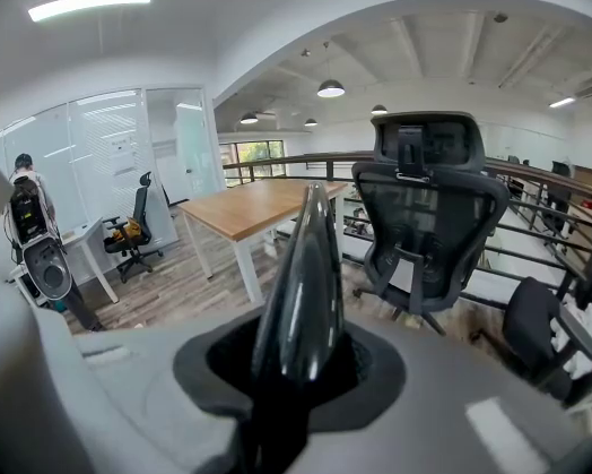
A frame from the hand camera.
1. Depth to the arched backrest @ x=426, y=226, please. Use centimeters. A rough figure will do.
52cm
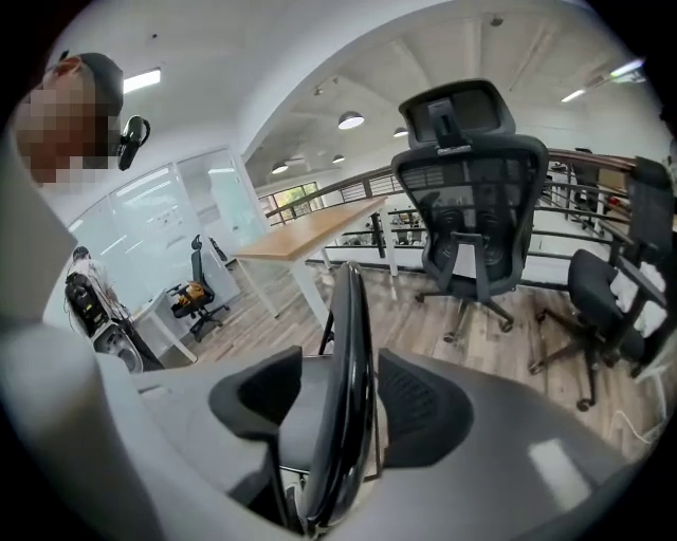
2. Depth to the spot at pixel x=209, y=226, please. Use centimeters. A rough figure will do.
330cm
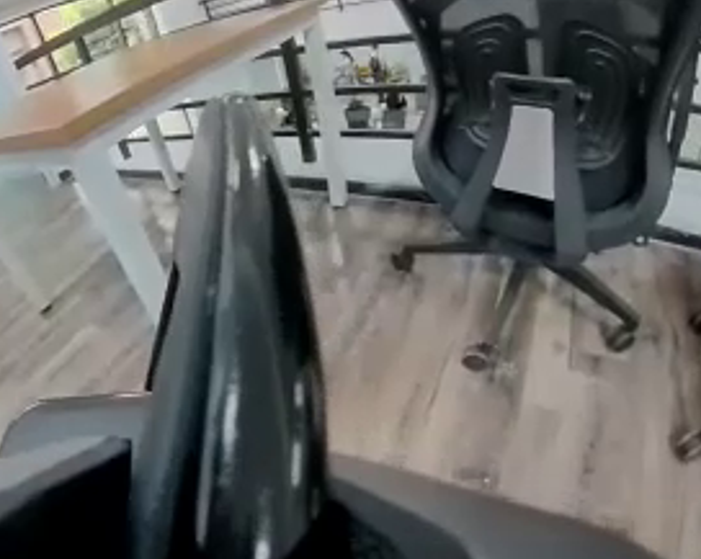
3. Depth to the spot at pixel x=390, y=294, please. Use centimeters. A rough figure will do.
116cm
